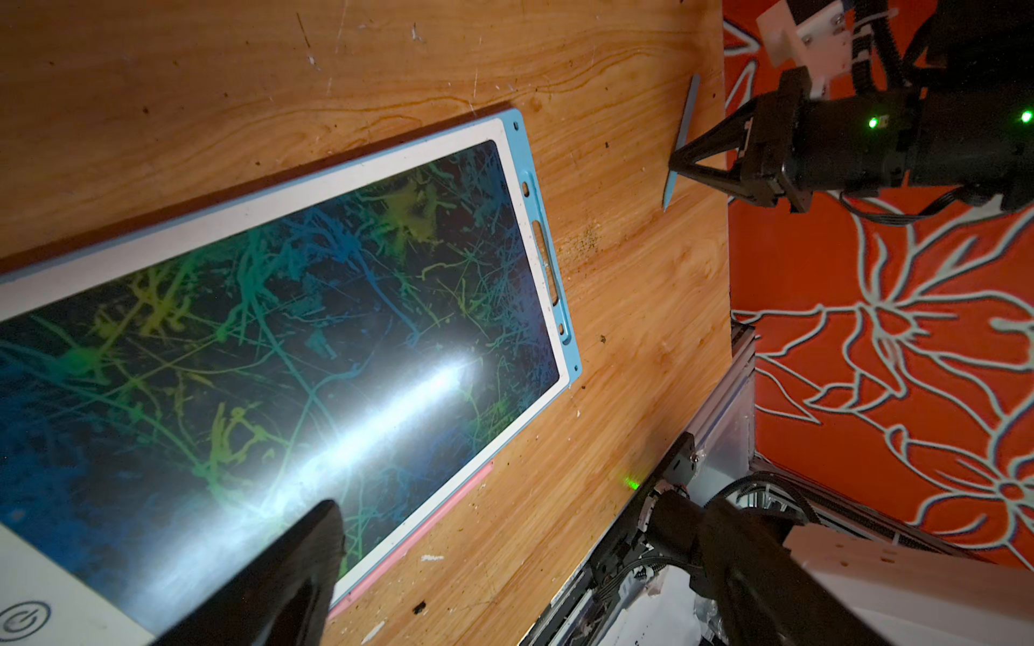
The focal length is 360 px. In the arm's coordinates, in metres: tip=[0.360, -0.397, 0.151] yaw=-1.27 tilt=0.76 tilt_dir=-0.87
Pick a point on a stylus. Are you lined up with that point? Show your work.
Stylus: pixel (685, 127)
Spot straight below the gripper: (364, 383)
Offset right in the image ≈ 0.302 m
Offset up in the image ≈ 0.162 m
Image right, in the arm's axes = (cos(yaw), sin(yaw)) = (cos(-1.27), sin(-1.27)) = (0.296, -0.955)
Image up, in the arm's axes = (-sin(yaw), cos(yaw)) = (0.955, 0.296)
Move = offset right × image right + offset up × image up = 0.302 × (0.296, -0.955) + 0.162 × (0.955, 0.296) = (0.244, -0.240) m
Target = tip + move = (0.360, -0.397) + (0.244, -0.240) = (0.604, -0.637) m
Distance to move = √(0.244² + (-0.240)²) = 0.342 m
Lined up (within 0.02 m)? 0.342 ≥ 0.02, so no
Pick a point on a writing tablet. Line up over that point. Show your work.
Writing tablet: pixel (281, 335)
Spot straight below the gripper: (364, 383)
Offset right in the image ≈ -0.033 m
Offset up in the image ≈ 0.029 m
Image right, in the arm's axes = (cos(yaw), sin(yaw)) = (cos(-1.27), sin(-1.27)) = (0.296, -0.955)
Image up, in the arm's axes = (-sin(yaw), cos(yaw)) = (0.955, 0.296)
Move = offset right × image right + offset up × image up = -0.033 × (0.296, -0.955) + 0.029 × (0.955, 0.296) = (0.018, 0.040) m
Target = tip + move = (0.360, -0.397) + (0.018, 0.040) = (0.378, -0.357) m
Distance to move = √(0.018² + 0.040²) = 0.044 m
Already lined up (within 0.02 m)? 0.044 ≥ 0.02, so no
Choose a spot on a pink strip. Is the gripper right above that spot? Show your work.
Pink strip: pixel (441, 512)
Spot straight below the gripper: (364, 383)
Offset right in the image ≈ 0.040 m
Offset up in the image ≈ -0.093 m
Image right, in the arm's axes = (cos(yaw), sin(yaw)) = (cos(-1.27), sin(-1.27)) = (0.296, -0.955)
Image up, in the arm's axes = (-sin(yaw), cos(yaw)) = (0.955, 0.296)
Move = offset right × image right + offset up × image up = 0.040 × (0.296, -0.955) + (-0.093) × (0.955, 0.296) = (-0.077, -0.066) m
Target = tip + move = (0.360, -0.397) + (-0.077, -0.066) = (0.283, -0.463) m
Distance to move = √((-0.077)² + (-0.066)²) = 0.101 m
Lined up (within 0.02 m)? 0.101 ≥ 0.02, so no
